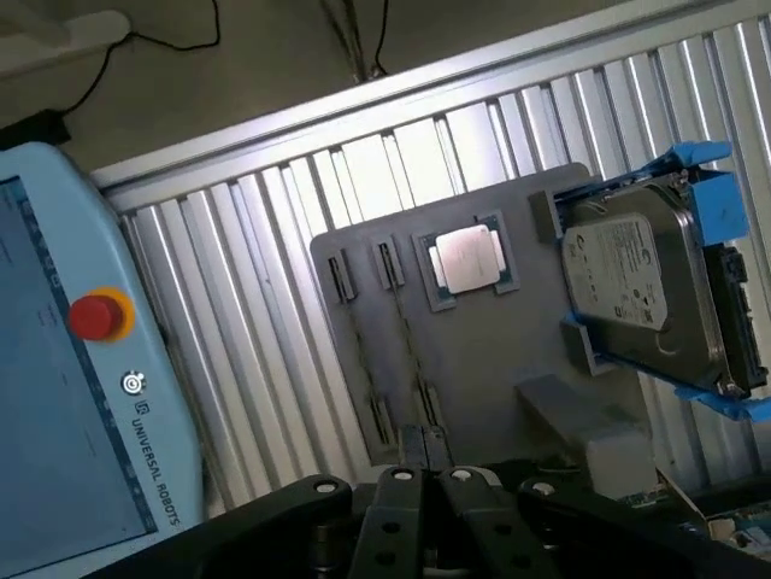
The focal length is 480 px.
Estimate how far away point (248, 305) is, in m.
0.362
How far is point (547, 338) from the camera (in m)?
0.346
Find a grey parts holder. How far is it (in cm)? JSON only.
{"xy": [429, 355], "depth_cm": 34.9}
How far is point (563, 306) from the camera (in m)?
0.345
